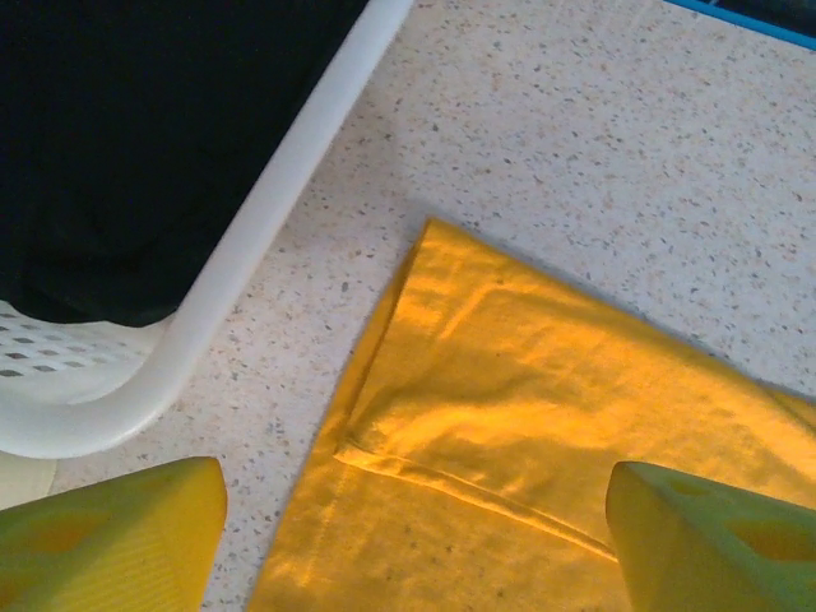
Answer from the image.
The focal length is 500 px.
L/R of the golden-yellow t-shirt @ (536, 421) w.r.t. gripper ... Right
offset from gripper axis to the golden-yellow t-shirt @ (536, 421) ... Right 2.3 inches, down 3.3 inches
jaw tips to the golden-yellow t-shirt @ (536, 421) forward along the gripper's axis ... 4.7 inches
